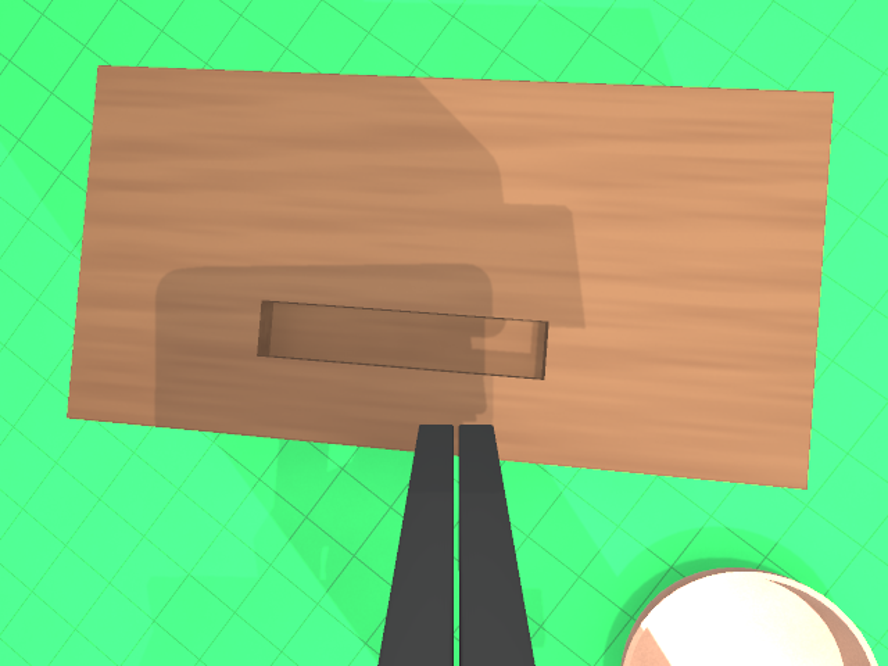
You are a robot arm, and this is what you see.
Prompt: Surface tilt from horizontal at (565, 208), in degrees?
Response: 0

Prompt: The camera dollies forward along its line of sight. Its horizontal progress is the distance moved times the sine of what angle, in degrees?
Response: 5

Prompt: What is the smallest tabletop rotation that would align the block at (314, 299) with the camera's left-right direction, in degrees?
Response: 4

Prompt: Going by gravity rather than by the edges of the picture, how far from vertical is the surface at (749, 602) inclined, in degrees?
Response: 90

